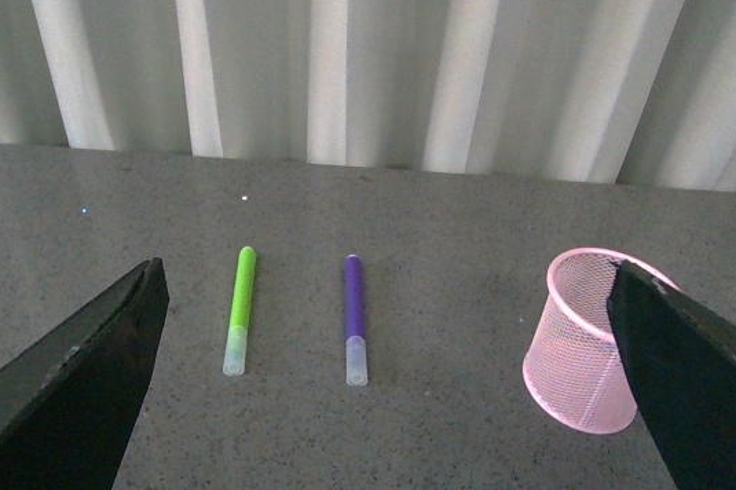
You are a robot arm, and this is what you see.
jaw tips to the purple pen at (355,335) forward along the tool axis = 0.235 m
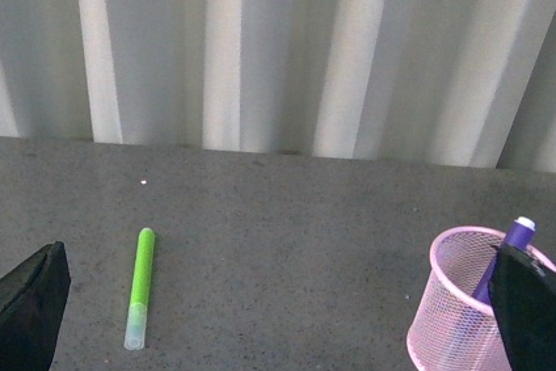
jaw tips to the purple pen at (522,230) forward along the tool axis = 0.222 m
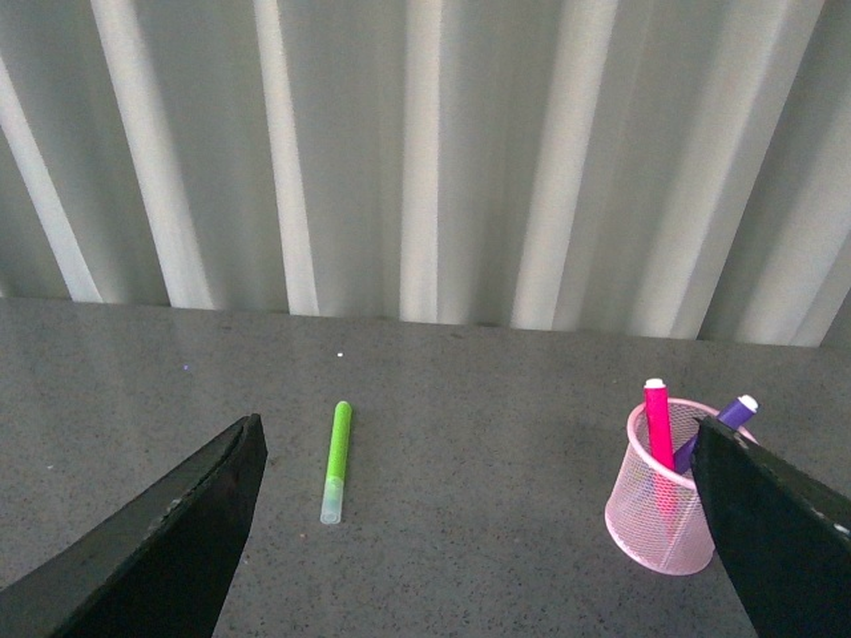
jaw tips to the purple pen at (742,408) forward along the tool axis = 0.190 m
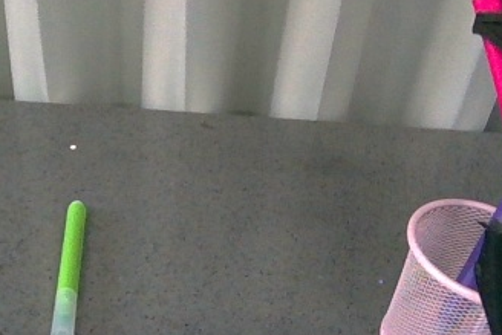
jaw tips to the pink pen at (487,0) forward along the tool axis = 0.229 m
